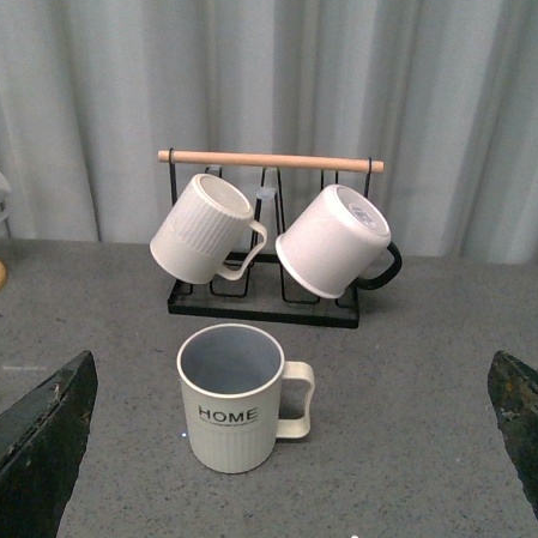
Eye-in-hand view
A point one quarter of the way from the cup toward the smooth white mug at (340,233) lies on which side of the cup, right or left?
=> right
To shift a digital zoom from framing the cup to framing the smooth white mug, which horizontal direction must the view pan in the image, left or right?
=> right
